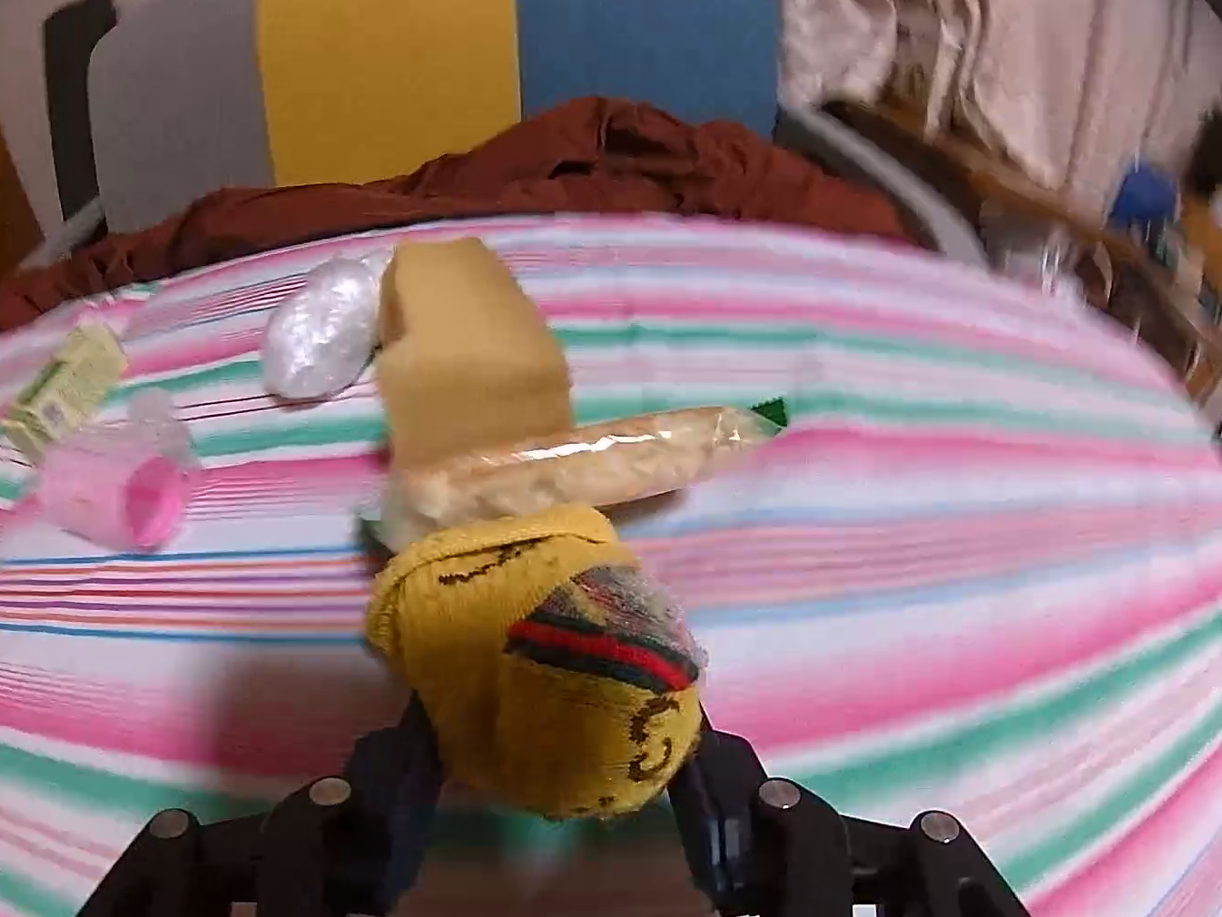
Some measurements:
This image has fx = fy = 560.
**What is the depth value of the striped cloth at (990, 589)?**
Depth: 14.8 centimeters.

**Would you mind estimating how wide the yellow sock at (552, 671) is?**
4.5 centimeters wide.

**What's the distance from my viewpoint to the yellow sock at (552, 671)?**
Around 8.4 centimeters.

